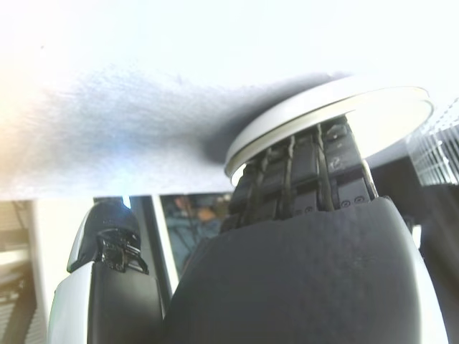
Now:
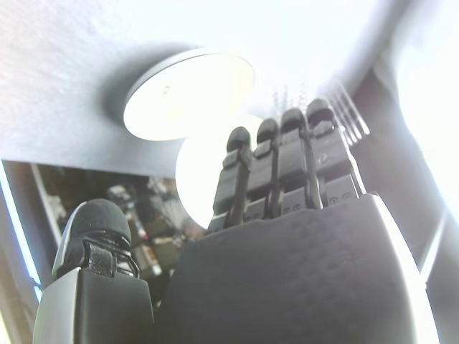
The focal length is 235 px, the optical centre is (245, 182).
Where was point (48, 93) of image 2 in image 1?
[139, 148]
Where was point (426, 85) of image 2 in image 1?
out of view
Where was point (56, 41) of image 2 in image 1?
[136, 99]
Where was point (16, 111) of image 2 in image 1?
[109, 165]
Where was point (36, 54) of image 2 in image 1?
[115, 116]
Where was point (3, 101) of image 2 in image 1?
[93, 160]
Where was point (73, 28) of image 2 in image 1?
[157, 81]
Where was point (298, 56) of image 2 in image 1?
out of view
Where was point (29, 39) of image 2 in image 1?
[102, 103]
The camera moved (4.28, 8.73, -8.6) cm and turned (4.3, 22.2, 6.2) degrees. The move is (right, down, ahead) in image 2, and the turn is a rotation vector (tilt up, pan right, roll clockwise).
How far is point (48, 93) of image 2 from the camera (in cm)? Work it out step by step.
In image 1: (139, 148)
Lens distortion: small
With the camera's turn undone = (139, 148) rotated by (-4.3, -22.2, -6.2) degrees = (-4, 179)
Shift in y = 179 − 93 = 86 px
Pixels from centre = 179 − 182 = -3 px
Depth = (focal length × move down − pixels from centre × move ahead) ÷ shift = (235 × 8.73 − (-3) × (-8.6)) ÷ 86 = (2051.55 − 25.8) ÷ 86 = 2025.75 ÷ 86 = 23.6 cm
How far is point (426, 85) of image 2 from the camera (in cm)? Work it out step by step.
In image 1: out of view, so can't triangulate
Depth by eye ≈ 45.0 cm
